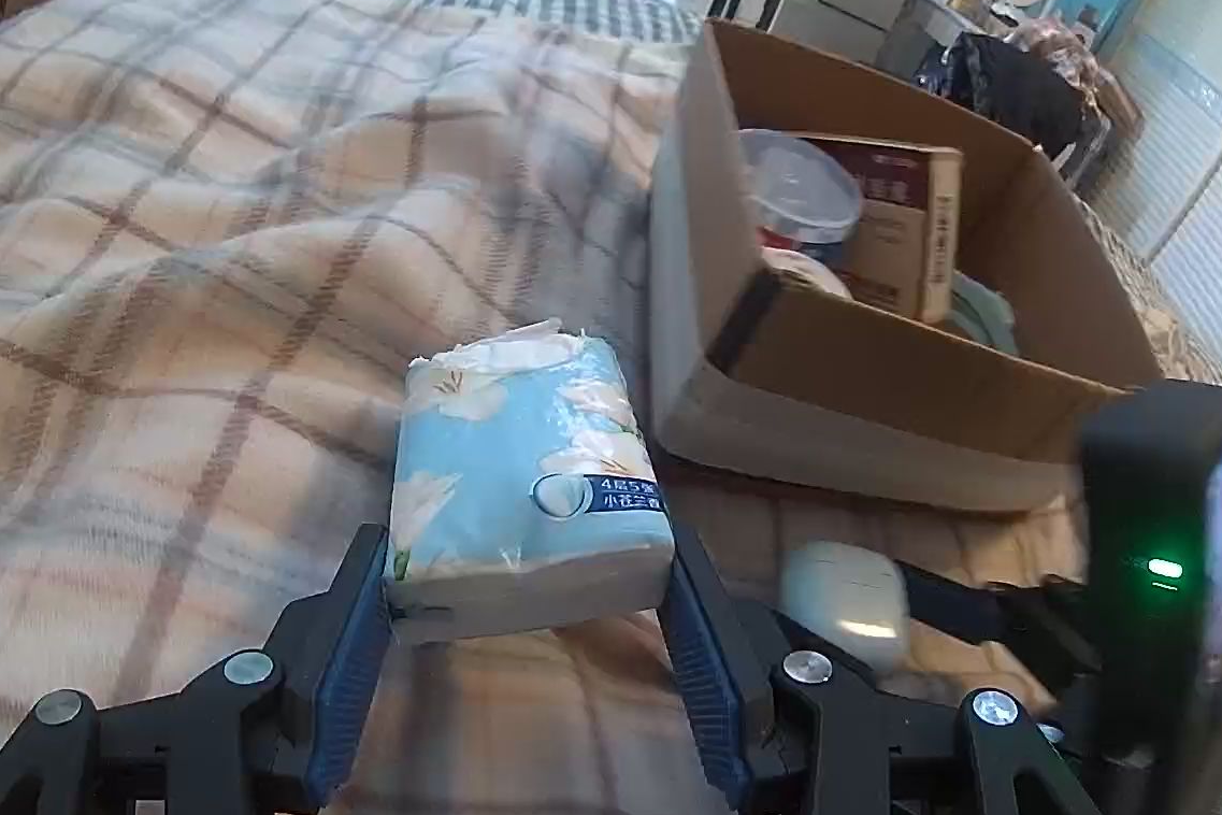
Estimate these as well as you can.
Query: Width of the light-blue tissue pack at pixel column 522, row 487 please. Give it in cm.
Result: 4.8 centimetres
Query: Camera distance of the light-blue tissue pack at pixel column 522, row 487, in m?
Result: 0.113 metres
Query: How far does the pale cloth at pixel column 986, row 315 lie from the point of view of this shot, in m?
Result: 0.279 metres
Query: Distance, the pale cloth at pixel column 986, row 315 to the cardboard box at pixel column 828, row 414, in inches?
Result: 6.6 inches
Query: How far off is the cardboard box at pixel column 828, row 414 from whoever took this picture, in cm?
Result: 19.7 centimetres
